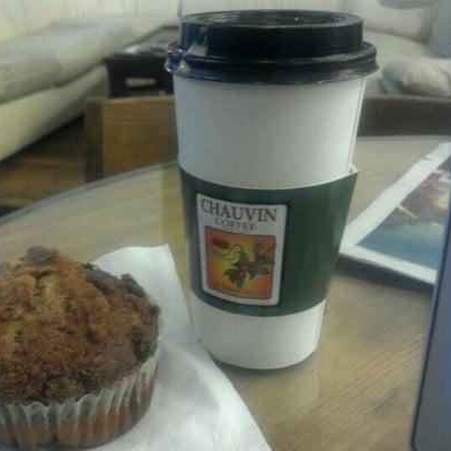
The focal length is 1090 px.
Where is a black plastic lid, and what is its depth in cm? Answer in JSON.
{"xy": [272, 46], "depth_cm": 47.1}
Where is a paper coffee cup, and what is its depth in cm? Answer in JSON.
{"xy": [265, 173], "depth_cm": 50.3}
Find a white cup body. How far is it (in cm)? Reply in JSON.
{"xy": [264, 161], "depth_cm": 50.1}
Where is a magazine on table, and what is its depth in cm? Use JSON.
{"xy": [407, 220], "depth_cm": 72.0}
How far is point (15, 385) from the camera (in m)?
0.487
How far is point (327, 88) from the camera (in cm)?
48.6
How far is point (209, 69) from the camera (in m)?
0.486
